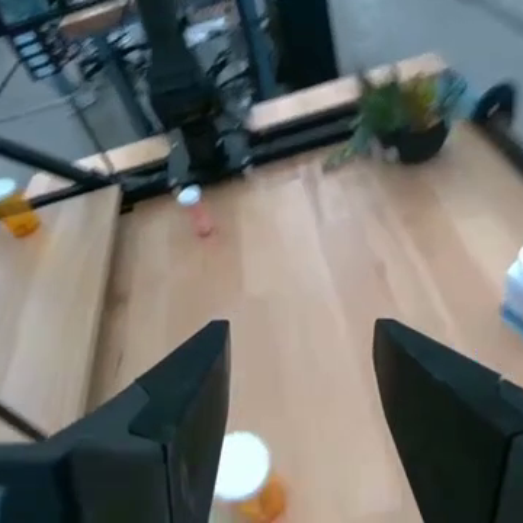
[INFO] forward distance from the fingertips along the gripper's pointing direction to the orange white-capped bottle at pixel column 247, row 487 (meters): 0.138
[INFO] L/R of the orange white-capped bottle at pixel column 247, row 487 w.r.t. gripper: left
